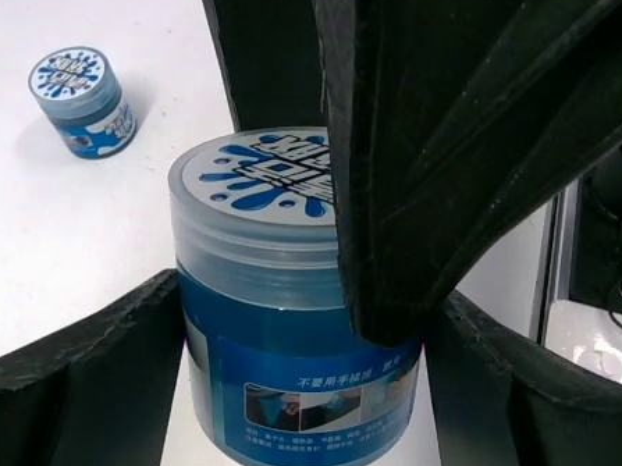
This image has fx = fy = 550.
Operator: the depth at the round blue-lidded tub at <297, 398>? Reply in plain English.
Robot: Looking through the camera, the round blue-lidded tub at <297, 398> is about 4.8 inches away.
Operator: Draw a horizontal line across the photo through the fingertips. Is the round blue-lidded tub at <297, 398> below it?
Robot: Yes.
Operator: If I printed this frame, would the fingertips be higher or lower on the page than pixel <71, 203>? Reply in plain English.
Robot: In the frame, the fingertips appear lower than pixel <71, 203>.
